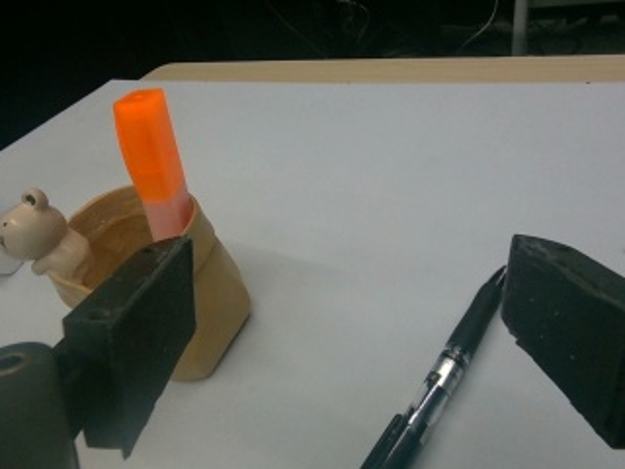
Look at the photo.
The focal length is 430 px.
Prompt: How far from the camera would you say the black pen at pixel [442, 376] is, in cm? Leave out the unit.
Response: 17.3

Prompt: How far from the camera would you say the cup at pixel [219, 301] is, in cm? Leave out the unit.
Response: 20.0

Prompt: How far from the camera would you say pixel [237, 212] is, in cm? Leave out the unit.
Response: 30.6

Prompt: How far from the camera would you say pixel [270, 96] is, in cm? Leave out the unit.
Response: 43.4

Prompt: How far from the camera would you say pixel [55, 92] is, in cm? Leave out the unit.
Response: 124.4

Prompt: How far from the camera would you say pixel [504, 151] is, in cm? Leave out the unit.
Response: 27.9

